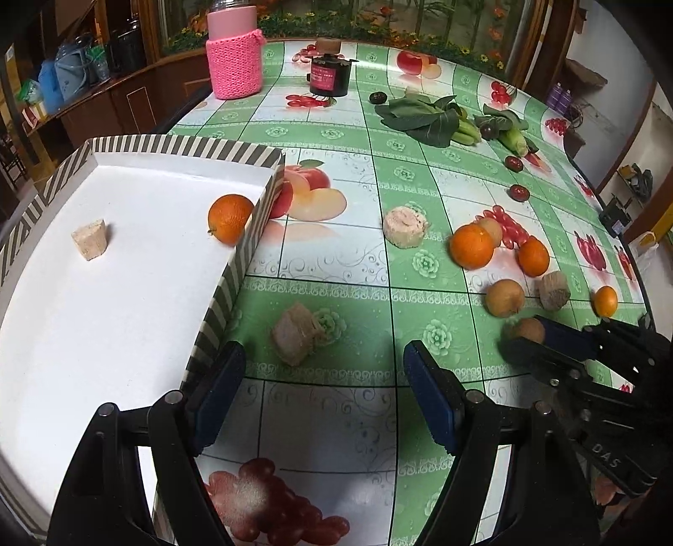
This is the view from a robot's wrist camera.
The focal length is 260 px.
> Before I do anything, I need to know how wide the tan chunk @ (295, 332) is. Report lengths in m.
I'd put it at 0.024 m.
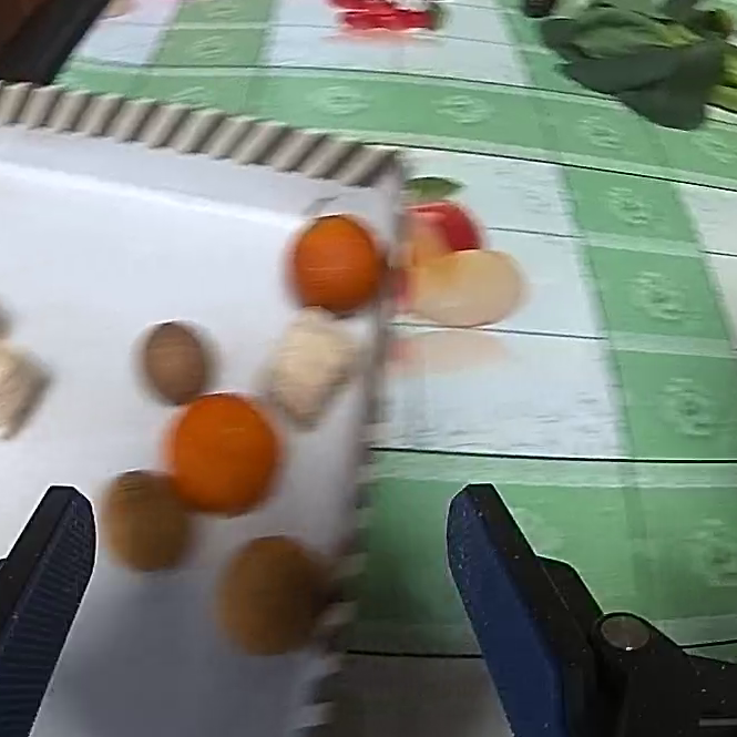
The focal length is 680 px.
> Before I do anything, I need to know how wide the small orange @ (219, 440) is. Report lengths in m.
I'd put it at 0.028 m.
